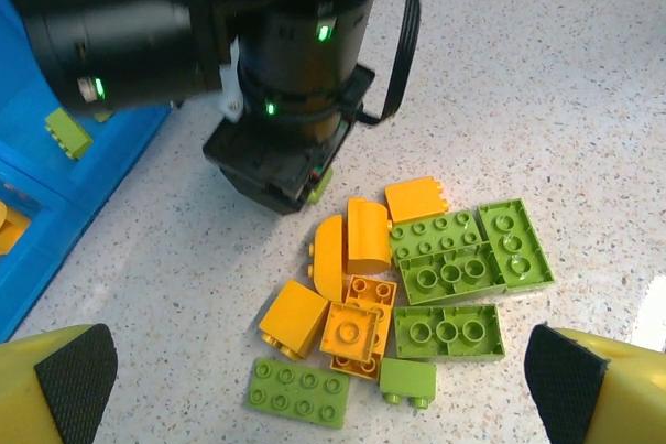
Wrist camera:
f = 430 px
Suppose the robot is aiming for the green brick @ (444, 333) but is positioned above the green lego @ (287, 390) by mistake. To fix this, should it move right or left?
right

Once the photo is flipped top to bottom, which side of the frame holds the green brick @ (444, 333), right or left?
right

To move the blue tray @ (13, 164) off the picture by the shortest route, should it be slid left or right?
left

